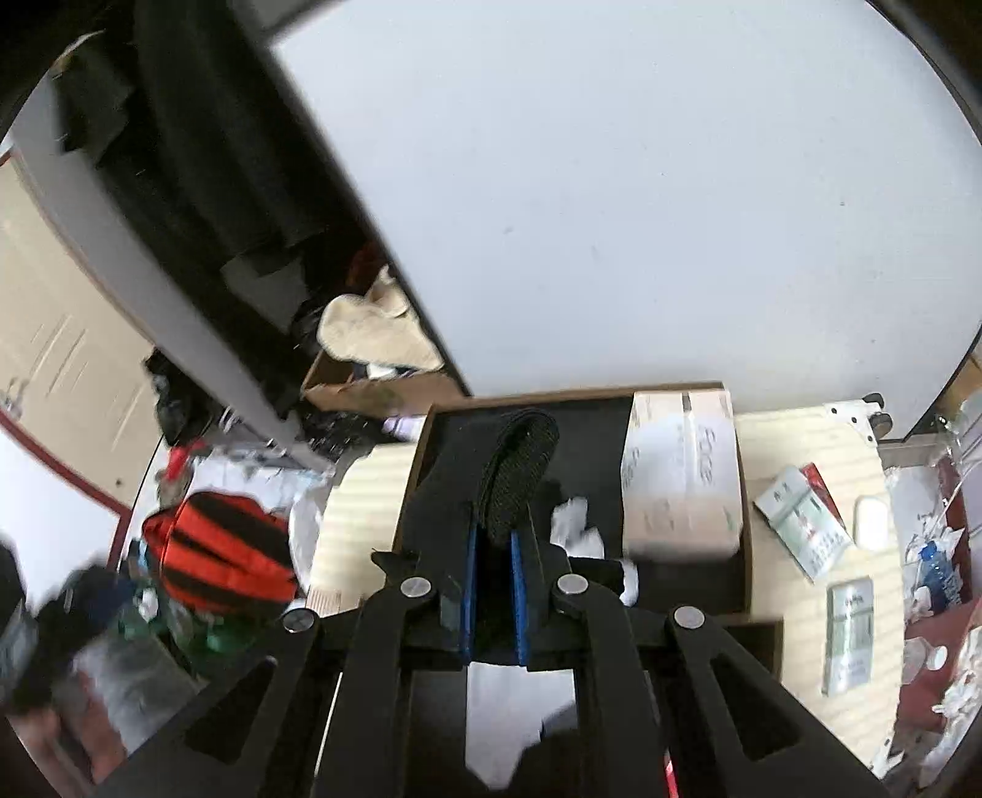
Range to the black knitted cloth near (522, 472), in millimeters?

108 millimeters.

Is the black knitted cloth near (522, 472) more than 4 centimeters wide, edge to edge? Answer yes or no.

No.

